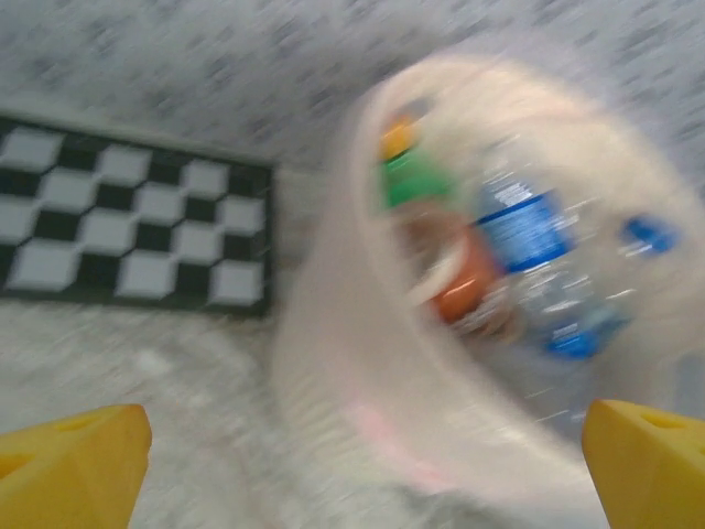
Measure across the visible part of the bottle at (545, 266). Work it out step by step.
Physical size: about 17.5 cm
Opposite edges: (486, 149), (590, 356)
Size in pixels = sqrt((590 - 486)^2 + (356 - 149)^2) = 232 px
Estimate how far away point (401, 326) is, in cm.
16.8
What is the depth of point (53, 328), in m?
0.379
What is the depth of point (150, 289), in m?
0.388
